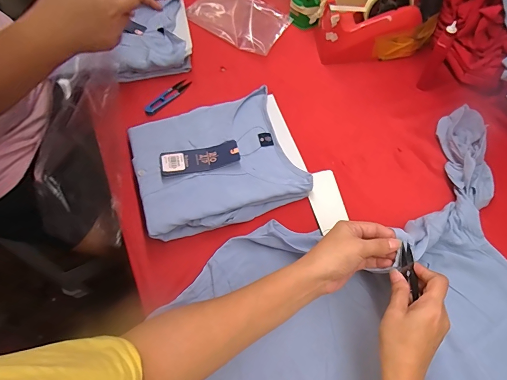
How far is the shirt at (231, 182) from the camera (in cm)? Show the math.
Opposite edges: (145, 227), (311, 175)
Real size ≈ 28.3 cm
Apparent size = √((311 − 145)² + (227 − 175)²) = 174 px
Focal length ≈ 320 px
Depth = focal length × real size / apparent size = 320 × 28.3 / 174 = 52.0 cm
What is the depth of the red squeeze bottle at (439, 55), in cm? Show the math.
Opposite edges: (454, 20), (423, 90)
Real size ≈ 13.8 cm
Apparent size = √((454 − 423)² + (90 − 20)²) = 77 px
Depth = focal length × real size / apparent size = 320 × 13.8 / 77 = 57.4 cm
